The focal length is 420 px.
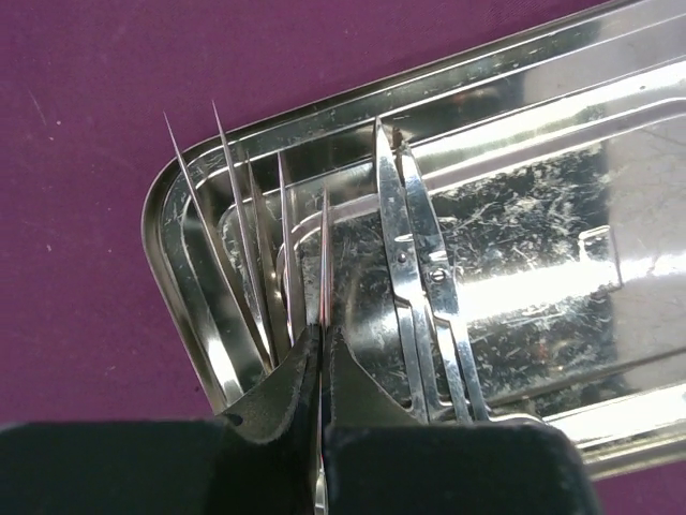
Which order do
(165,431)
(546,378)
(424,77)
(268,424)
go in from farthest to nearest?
(546,378) > (424,77) > (268,424) > (165,431)

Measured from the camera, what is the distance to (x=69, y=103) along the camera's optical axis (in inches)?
5.65

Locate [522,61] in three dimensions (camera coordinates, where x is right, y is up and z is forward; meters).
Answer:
(0.056, 0.064, 0.134)

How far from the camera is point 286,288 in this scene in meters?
0.15

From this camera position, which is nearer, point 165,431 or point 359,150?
point 165,431

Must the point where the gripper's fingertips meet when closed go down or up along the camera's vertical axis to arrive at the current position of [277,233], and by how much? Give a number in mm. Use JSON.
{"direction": "up", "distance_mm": 34}

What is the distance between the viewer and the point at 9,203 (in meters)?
0.15

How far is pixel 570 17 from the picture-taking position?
13.1cm

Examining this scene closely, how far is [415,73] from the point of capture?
13.5 centimetres

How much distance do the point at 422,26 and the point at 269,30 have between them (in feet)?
0.17

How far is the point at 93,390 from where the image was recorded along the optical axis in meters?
0.17

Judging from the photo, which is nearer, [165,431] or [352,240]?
[165,431]

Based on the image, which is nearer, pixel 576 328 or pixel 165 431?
pixel 165 431

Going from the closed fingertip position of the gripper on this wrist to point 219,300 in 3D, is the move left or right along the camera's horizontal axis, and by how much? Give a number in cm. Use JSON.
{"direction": "left", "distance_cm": 4.0}

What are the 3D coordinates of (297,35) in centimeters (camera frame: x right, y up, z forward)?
(-1.7, 7.4, 13.7)

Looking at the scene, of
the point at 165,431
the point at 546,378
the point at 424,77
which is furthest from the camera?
the point at 546,378

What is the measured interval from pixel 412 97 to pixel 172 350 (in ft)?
0.42

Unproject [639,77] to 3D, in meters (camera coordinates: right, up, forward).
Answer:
(0.094, 0.060, 0.135)

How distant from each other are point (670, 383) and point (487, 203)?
10.1cm

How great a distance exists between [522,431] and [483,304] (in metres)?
0.12

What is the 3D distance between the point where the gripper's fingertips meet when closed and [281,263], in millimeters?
29

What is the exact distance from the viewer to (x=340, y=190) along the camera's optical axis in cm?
14.6

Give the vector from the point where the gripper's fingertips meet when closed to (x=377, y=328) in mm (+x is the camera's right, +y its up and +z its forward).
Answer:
(19, -1, 8)

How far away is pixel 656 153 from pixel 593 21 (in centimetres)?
4.9

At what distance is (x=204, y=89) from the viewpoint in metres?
0.14

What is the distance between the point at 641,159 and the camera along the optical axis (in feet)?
0.46

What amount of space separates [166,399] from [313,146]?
0.12m
